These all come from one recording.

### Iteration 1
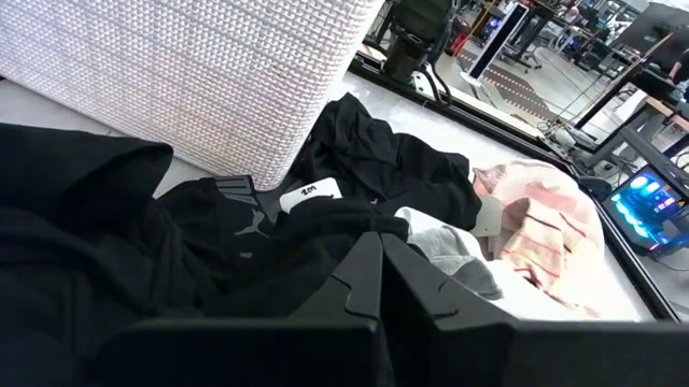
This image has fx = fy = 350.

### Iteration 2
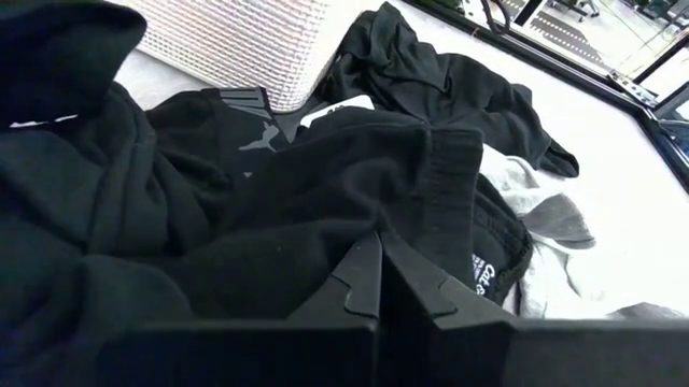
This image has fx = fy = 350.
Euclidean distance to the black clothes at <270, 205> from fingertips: 40 millimeters
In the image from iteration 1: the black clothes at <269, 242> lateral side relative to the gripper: left
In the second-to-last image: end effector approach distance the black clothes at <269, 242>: 86 millimeters
